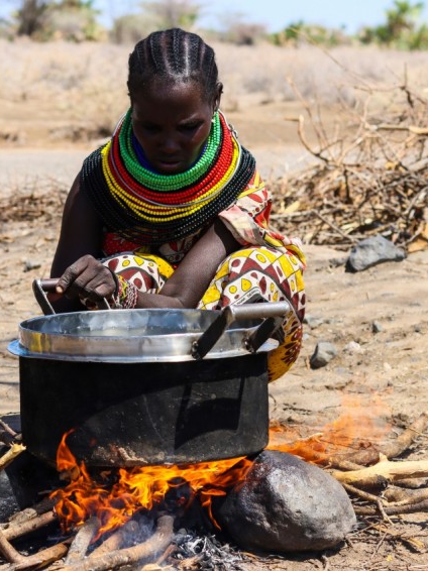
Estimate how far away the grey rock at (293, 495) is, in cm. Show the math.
Edges: (213, 509), (354, 509)
Actual size ≈ 31.4 cm
Size in pixels = 354 - 213 = 141 px
Focal length ≈ 1000 px
Distance = focal length · actual size / size in pixels = 1000 · 31.4 / 141 = 222.7 cm
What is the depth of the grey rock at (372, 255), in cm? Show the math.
Edges: (345, 266), (404, 250)
Actual size ≈ 31.2 cm
Size in pixels = √((404 - 345)² + (266 - 250)²) = 61 px
Distance = focal length · actual size / size in pixels = 1000 · 31.2 / 61 = 511.5 cm
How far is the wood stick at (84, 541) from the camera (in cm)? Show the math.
Edges: (93, 517), (72, 564)
Actual size ≈ 10.9 cm
Size in pixels = √((93 - 72)² + (564 - 517)²) = 51 px
Distance = focal length · actual size / size in pixels = 1000 · 10.9 / 51 = 213.7 cm
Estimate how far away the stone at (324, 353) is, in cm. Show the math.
Edges: (321, 341), (320, 368)
Actual size ≈ 11.0 cm
Size in pixels = √((321 - 320)² + (368 - 341)²) = 27 px
Distance = focal length · actual size / size in pixels = 1000 · 11.0 / 27 = 407.4 cm
